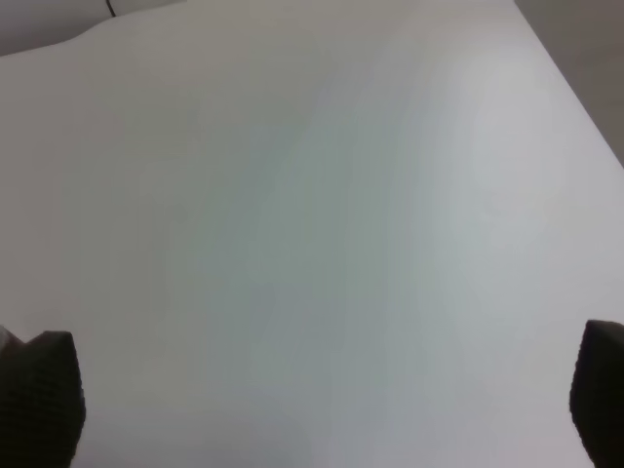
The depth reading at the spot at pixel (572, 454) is thirty-one centimetres.
